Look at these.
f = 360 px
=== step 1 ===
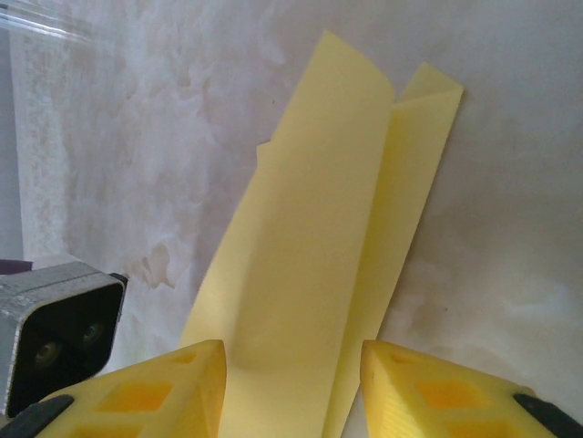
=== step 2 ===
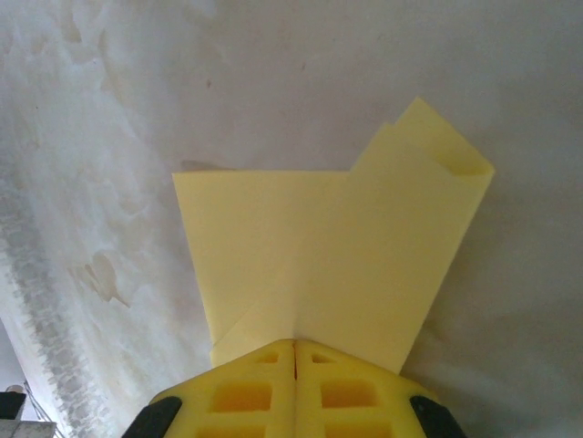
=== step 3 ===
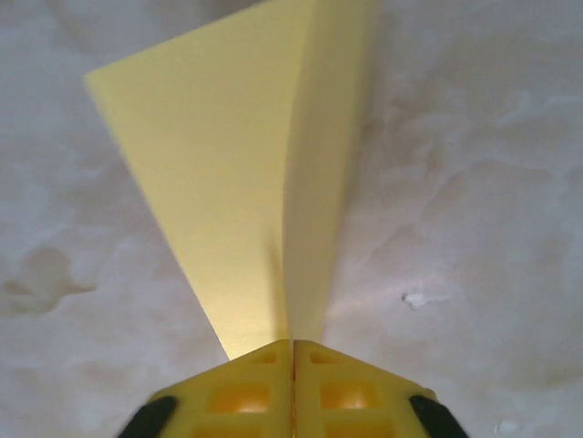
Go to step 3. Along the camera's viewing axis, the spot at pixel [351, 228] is 13 cm out.
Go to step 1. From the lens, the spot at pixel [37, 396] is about 13 cm away.
